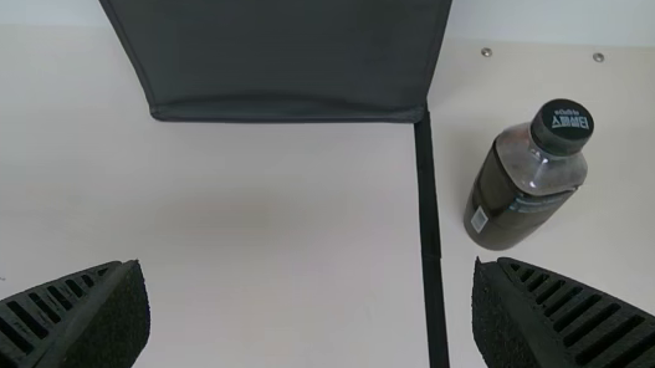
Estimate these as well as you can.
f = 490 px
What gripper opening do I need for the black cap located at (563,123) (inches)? 1.5 in
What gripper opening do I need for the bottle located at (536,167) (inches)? 2.9 in
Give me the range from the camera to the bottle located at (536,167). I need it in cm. 36.4 cm
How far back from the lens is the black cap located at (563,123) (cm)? 33.9 cm
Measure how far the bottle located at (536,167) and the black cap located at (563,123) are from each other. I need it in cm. 3.8 cm
